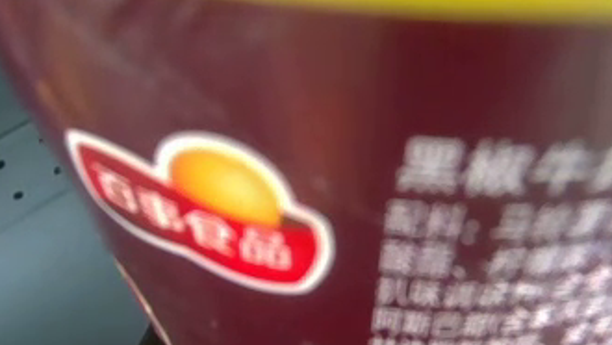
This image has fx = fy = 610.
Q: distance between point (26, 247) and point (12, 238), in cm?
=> roughly 1.1 cm
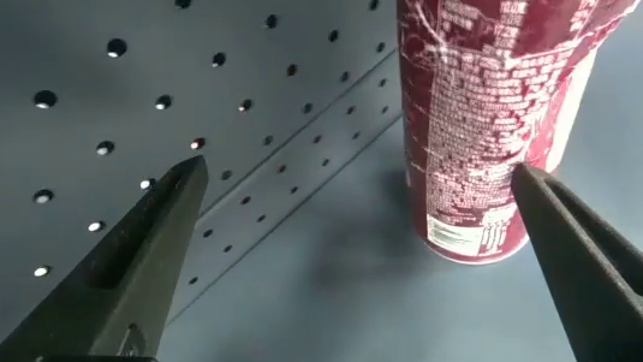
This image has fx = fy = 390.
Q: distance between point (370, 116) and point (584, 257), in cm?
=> roughly 15.6 cm
